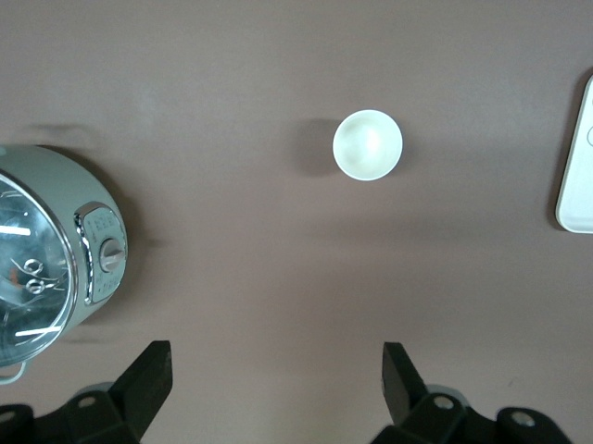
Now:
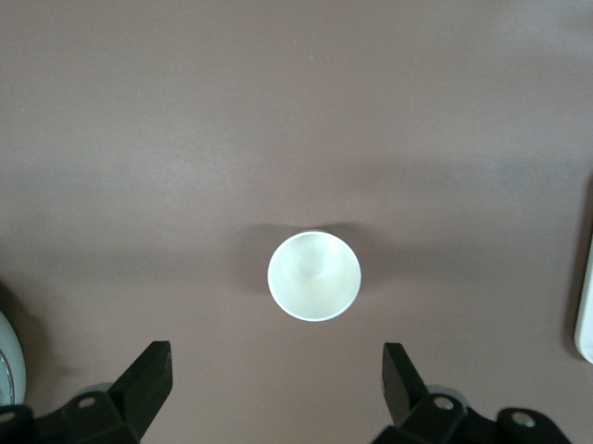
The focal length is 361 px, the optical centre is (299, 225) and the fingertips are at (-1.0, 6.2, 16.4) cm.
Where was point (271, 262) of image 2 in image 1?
[335, 134]
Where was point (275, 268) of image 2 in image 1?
[337, 140]
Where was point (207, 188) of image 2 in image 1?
[272, 88]
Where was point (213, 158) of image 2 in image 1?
[278, 63]
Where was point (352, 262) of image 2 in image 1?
[395, 135]
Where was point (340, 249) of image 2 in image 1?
[387, 125]
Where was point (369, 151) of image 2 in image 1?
[404, 58]
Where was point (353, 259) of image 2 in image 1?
[397, 132]
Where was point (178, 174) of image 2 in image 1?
[249, 77]
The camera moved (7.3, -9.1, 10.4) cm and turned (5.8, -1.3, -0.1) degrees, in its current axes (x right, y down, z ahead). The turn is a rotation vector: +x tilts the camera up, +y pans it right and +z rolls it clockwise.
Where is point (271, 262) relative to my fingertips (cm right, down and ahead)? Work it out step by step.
Match in image 1: (335, 134)
Lens distortion: small
Corrected for the turn = (335, 134) rotated by (-5.8, 1.3, 0.1) degrees = (343, 172)
Shift in y = 172 - 262 = -90 px
Pixels from centre = 172 - 225 = -53 px
Depth = (focal length × move down - pixels from centre × move ahead) / shift = (361 × (-9.1) - (-53) × 10.4) / (-90) = (-3285.1 - (-551.2)) / (-90) = -2733.9 / (-90) = 30.4 cm
Right of the camera = (x - centre x) × depth / focal length = (271 - 299) × 30.4 / 361 = -2.4 cm
Down from the camera = (y - centre y) × depth / focal length = (262 - 225) × 30.4 / 361 = 3.1 cm
From the fingertips = (right, down, depth) - fingertips = (-2.4, 3.1, 30.4) - (-1.0, 6.2, 16.4) = (-1.4, -3.1, 14.0) cm
Between the fingers? no
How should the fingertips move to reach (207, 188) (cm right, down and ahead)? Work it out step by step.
Match in image 1: (272, 88)
Lens distortion: small
Corrected for the turn = (272, 88) rotated by (-5.8, 1.3, 0.1) degrees = (281, 129)
Shift in x = 281 - 207 = 74 px
Pixels from centre = 281 - 299 = -18 px
Depth = (focal length × move right - pixels from centre × move ahead) / shift = (361 × 7.3 - (-18) × 10.4) / 74 = (2635.3 - (-187.2)) / 74 = 2822.5 / 74 = 38.1 cm
Right of the camera = (x - centre x) × depth / focal length = (207 - 299) × 38.1 / 361 = -9.7 cm
Down from the camera = (y - centre y) × depth / focal length = (188 - 225) × 38.1 / 361 = -3.9 cm
From the fingertips = (right, down, depth) - fingertips = (-9.7, -3.9, 38.1) - (-1.0, 6.2, 16.4) = (-8.7, -10.1, 21.7) cm
Between the fingers? no
